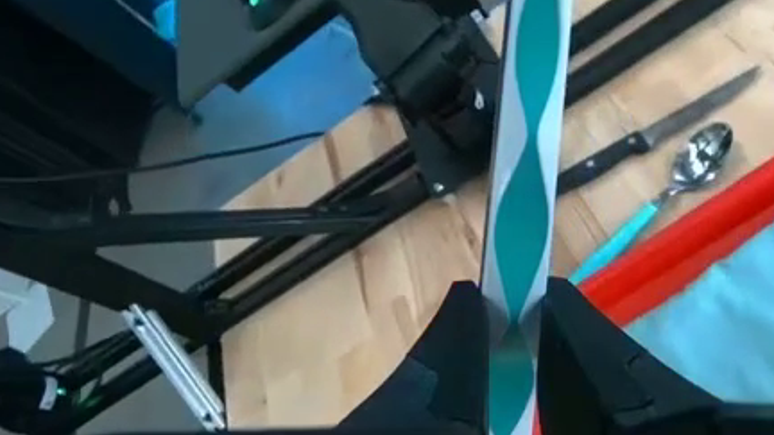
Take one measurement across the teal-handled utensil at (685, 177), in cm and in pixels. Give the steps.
Actual size ≈ 13.6 cm
Opposite edges: (614, 259), (730, 127)
Size in the image = √((730 − 614)² + (259 − 127)²) = 176 px
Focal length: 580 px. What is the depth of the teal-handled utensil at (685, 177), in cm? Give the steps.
Distance = focal length × actual size ÷ size in the image = 580 × 13.6 ÷ 176 = 44.8 cm
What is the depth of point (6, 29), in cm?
215.1
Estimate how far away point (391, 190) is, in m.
0.588
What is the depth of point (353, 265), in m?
0.594
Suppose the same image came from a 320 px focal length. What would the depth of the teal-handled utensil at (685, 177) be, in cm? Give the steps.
Distance = focal length × actual size ÷ size in the image = 320 × 13.6 ÷ 176 = 24.7 cm
